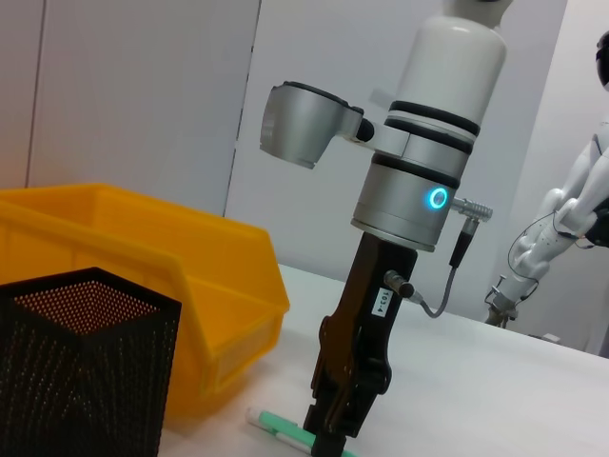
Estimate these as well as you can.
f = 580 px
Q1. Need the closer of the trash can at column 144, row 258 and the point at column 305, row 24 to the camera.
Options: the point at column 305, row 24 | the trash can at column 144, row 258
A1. the trash can at column 144, row 258

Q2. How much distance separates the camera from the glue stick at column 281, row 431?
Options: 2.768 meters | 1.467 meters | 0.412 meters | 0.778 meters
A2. 0.412 meters

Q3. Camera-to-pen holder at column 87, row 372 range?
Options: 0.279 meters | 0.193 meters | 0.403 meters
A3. 0.279 meters

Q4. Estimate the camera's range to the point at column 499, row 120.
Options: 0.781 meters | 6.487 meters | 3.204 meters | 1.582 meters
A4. 0.781 meters

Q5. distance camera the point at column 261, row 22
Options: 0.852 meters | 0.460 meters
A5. 0.852 meters

